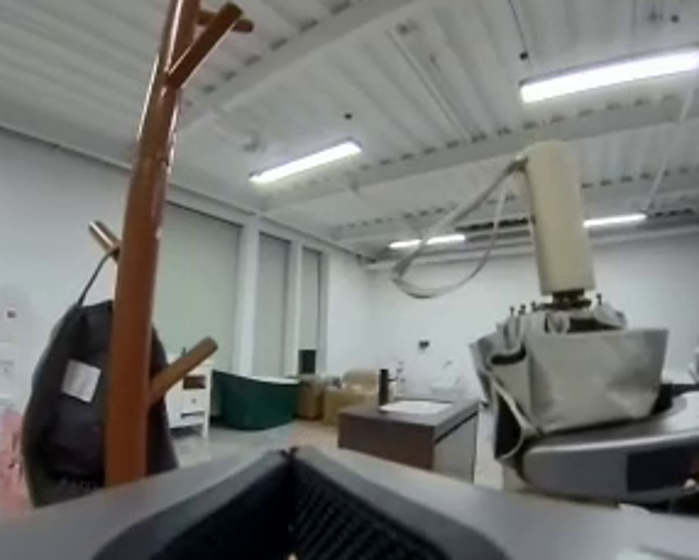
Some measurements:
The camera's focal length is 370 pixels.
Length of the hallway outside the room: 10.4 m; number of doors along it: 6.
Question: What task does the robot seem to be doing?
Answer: It seems to be handling a bag at a wooden coat rack, though the exact step isn't clear.

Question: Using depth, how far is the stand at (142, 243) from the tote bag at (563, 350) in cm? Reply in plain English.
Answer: Roughly 29 cm.

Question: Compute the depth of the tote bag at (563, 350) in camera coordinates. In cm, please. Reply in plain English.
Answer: Its depth is about 17 cm.

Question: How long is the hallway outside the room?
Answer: 10.4 m

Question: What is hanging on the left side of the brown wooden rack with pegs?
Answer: A dark bag

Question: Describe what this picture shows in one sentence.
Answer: A bright white room with a brown wooden coat rack holding a dark item in front, a grey fabric bag beneath a beige cylinder on the right, and a dark green tub and a sink cabinet in the background.

